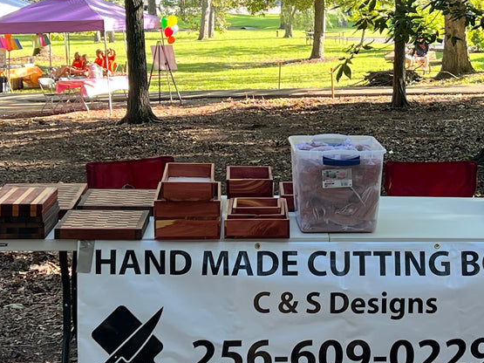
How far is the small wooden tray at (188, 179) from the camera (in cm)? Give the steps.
Opposite edges: (159, 184), (218, 184)
Actual span ≈ 27.3 cm
Apparent span = 218 - 159 = 59 px
Focal length ≈ 970 px
Depth = focal length · actual span / apparent span = 970 · 27.3 / 59 = 448.8 cm
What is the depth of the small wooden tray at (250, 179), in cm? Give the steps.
Opposite edges: (225, 181), (273, 181)
Actual span ≈ 24.2 cm
Apparent span = 273 - 225 = 48 px
Depth = focal length · actual span / apparent span = 970 · 24.2 / 48 = 489.0 cm
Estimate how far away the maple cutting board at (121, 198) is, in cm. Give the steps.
Opposite edges: (79, 199), (155, 198)
Actual span ≈ 39.3 cm
Apparent span = √((155 - 79)² + (199 - 198)²) = 76 px
Depth = focal length · actual span / apparent span = 970 · 39.3 / 76 = 501.6 cm
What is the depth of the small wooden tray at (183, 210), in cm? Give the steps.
Opposite edges: (153, 209), (221, 209)
Actual span ≈ 31.4 cm
Apparent span = 221 - 153 = 68 px
Depth = focal length · actual span / apparent span = 970 · 31.4 / 68 = 447.9 cm
